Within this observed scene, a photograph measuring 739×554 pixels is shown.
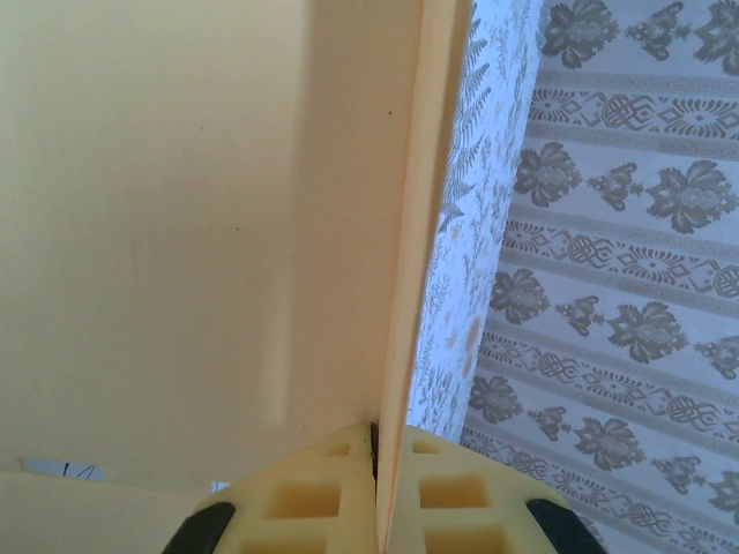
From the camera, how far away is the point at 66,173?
9.4 centimetres

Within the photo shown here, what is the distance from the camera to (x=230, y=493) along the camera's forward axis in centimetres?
6.5

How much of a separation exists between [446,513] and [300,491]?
0.02 m

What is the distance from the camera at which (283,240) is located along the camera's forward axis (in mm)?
99

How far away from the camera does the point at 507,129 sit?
404mm

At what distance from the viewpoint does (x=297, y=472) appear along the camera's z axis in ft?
0.23

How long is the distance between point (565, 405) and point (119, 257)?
537 mm

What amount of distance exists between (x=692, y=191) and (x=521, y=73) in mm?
200

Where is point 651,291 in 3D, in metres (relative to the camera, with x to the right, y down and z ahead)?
(0.286, 0.015, 0.458)

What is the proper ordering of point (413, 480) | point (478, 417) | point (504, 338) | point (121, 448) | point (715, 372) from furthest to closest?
1. point (478, 417)
2. point (504, 338)
3. point (715, 372)
4. point (121, 448)
5. point (413, 480)

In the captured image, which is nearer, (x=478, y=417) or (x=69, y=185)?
(x=69, y=185)

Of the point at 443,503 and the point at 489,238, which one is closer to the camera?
the point at 443,503

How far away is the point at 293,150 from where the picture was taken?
0.09m

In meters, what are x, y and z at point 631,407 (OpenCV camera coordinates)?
(0.284, 0.144, 0.491)

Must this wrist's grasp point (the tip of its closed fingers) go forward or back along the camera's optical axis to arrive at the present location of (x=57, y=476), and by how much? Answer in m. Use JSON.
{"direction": "forward", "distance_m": 0.026}

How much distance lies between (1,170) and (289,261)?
62mm

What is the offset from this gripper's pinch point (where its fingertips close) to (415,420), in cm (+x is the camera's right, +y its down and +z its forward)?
(3.6, 9.2, 30.4)

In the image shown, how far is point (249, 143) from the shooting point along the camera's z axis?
0.306ft

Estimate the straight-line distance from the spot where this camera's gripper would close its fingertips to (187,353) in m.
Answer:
0.05

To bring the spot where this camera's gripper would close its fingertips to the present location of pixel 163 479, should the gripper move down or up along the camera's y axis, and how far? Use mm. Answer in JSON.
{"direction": "down", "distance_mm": 19}

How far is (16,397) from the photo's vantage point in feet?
0.36

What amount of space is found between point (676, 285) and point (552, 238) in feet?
0.42

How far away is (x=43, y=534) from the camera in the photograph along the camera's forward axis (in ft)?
0.41

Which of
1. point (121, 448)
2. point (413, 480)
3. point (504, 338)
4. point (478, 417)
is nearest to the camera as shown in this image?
point (413, 480)

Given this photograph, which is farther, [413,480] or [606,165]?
[606,165]

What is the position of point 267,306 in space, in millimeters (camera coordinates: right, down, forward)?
(-25, 7, 105)

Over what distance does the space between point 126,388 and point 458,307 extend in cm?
33.6
